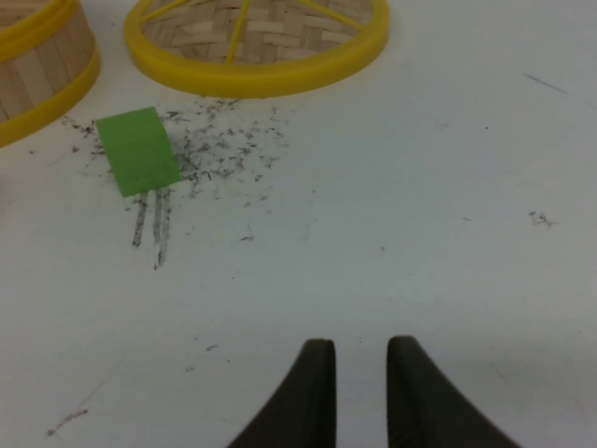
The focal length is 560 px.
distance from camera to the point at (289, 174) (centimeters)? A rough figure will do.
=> ~35 cm.
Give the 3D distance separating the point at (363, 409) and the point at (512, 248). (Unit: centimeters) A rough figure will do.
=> ~12 cm.
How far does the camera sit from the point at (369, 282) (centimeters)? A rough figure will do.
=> ~28 cm.
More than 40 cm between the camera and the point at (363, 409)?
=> Nope.
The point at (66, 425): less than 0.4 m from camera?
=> Yep.
